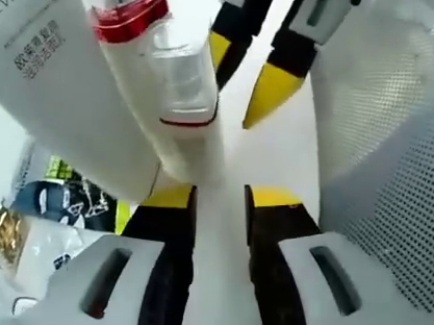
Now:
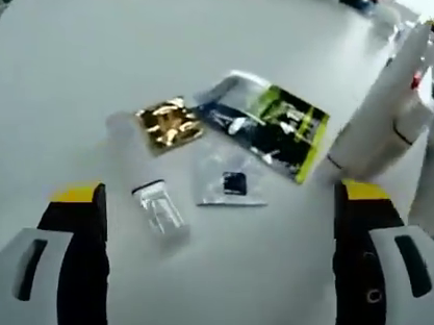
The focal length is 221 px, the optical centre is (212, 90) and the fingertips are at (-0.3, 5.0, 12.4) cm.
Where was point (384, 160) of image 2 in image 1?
[198, 152]
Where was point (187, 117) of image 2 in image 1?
[13, 216]
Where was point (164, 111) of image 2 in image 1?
[2, 221]
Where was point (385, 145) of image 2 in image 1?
[174, 140]
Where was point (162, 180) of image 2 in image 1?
[22, 297]
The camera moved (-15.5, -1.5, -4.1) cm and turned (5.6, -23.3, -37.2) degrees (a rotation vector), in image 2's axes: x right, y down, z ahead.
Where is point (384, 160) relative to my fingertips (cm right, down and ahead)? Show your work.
In image 1: (198, 152)
Lens distortion: too large to triangulate
Estimated depth ≈ 15.9 cm
Right of the camera ≈ 16.8 cm
Down from the camera ≈ 6.9 cm
Offset = (right, down, depth) - fingertips = (16.8, 6.9, 15.9) - (-0.3, 5.0, 12.4) = (17.1, 1.9, 3.5) cm
Is that point where the fingertips would close? no
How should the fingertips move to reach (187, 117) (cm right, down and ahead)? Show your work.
In image 1: (13, 216)
Lens distortion: too large to triangulate
Estimated depth ≈ 24.1 cm
Right of the camera = (x - centre x) × depth / focal length = (187 - 212) × 24.1 / 221 = -2.7 cm
Down from the camera = (y - centre y) × depth / focal length = (117 - 90) × 24.1 / 221 = 2.9 cm
Offset = (right, down, depth) - fingertips = (-2.7, 2.9, 24.1) - (-0.3, 5.0, 12.4) = (-2.4, -2.1, 11.7) cm
Is that point where the fingertips would close? no
